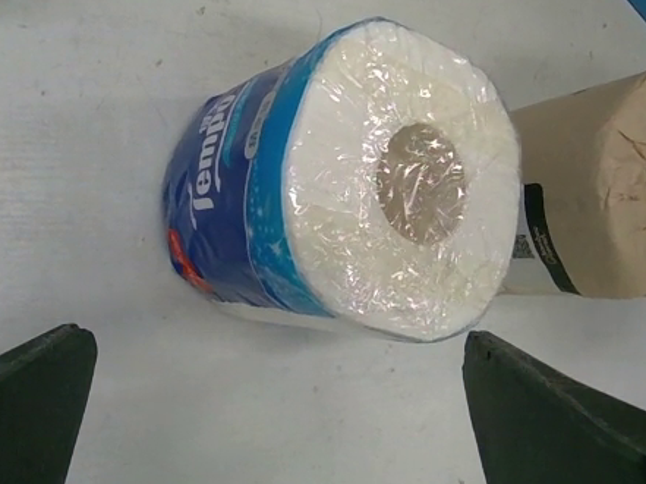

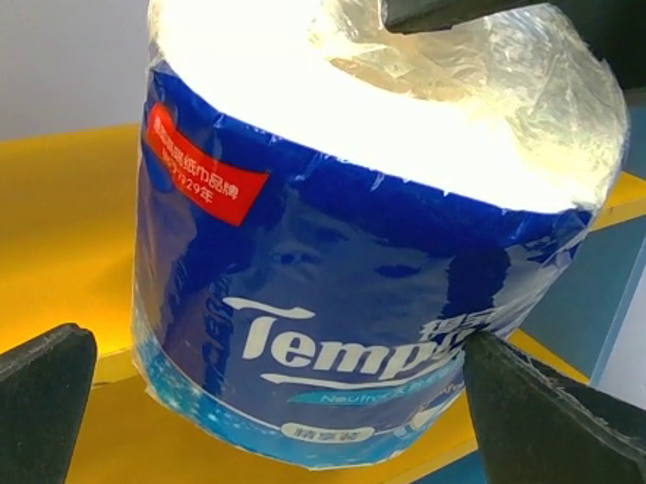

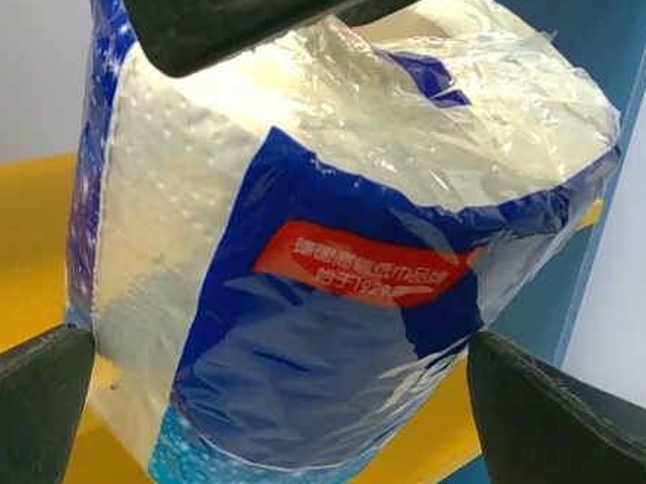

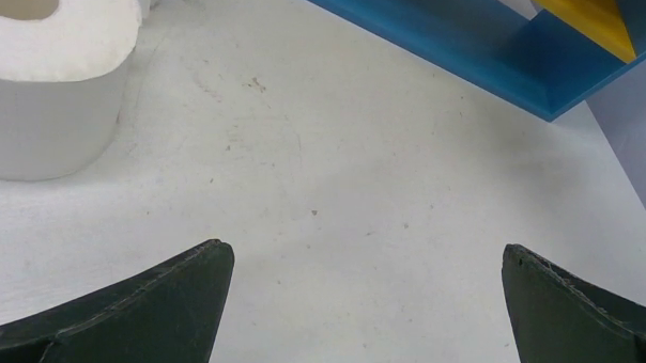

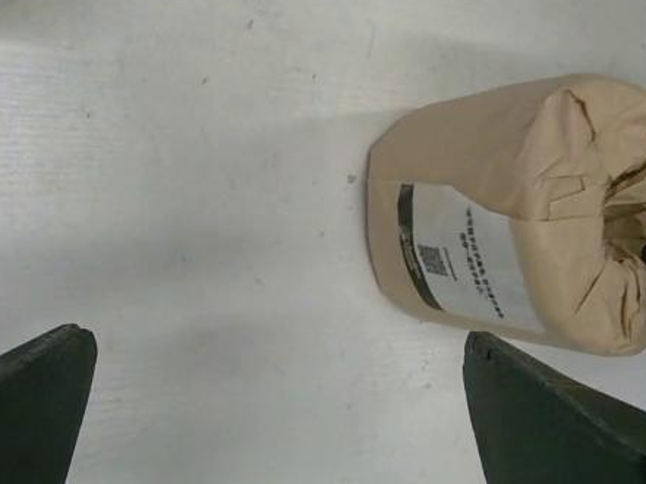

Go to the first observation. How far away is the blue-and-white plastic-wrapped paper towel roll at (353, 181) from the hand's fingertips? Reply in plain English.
From the end effector fingertips to the blue-and-white plastic-wrapped paper towel roll at (353, 181) it is 7.0 centimeters.
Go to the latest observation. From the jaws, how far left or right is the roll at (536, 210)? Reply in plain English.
The TCP must translate sideways to align with the roll at (536, 210), by 8.7 centimeters right.
